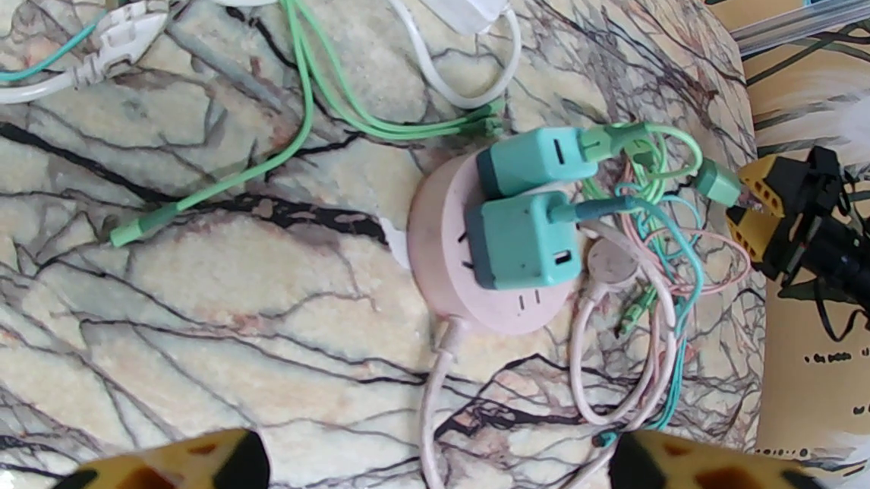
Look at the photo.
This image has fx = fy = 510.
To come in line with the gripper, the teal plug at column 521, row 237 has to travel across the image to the left.
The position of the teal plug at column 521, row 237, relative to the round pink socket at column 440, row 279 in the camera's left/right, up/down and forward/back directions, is 3.4 cm to the right, 2.1 cm up and 2.4 cm back.
